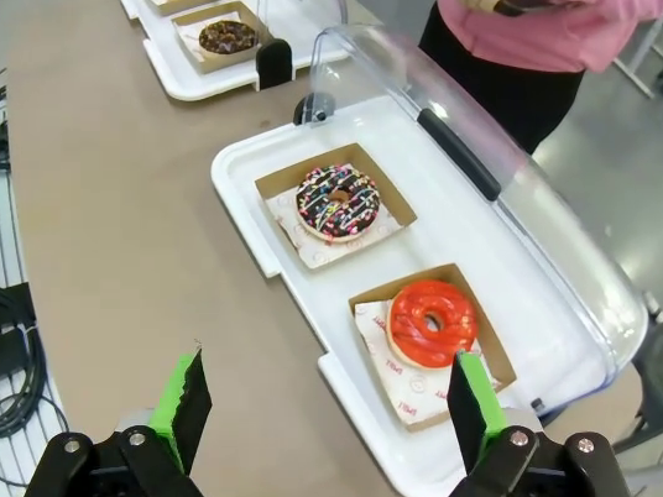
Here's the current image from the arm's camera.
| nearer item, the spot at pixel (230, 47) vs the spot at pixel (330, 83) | spot at pixel (330, 83) |
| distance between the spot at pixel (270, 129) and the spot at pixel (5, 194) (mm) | 511 |
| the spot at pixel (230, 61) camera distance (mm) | 623 |
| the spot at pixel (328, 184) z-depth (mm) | 496 |
